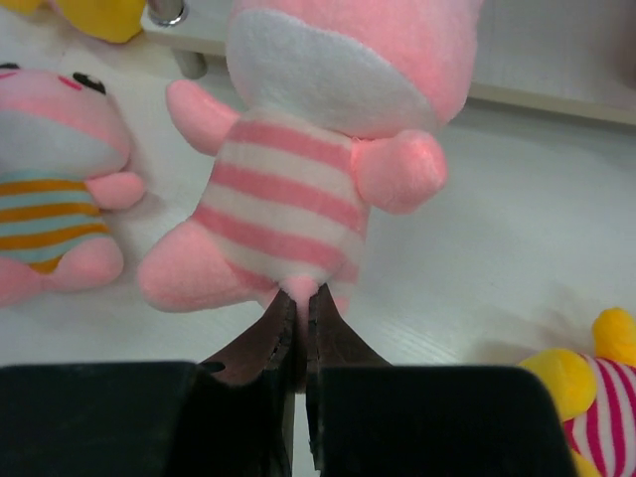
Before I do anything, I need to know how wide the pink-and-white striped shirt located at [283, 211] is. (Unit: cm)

6.7 centimetres, roughly.

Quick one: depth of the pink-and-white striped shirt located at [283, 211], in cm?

That's 14.4 centimetres.

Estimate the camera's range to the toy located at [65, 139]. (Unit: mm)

It's 269 millimetres away.

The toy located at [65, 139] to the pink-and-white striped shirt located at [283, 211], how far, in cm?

Estimated: 21.5 centimetres.

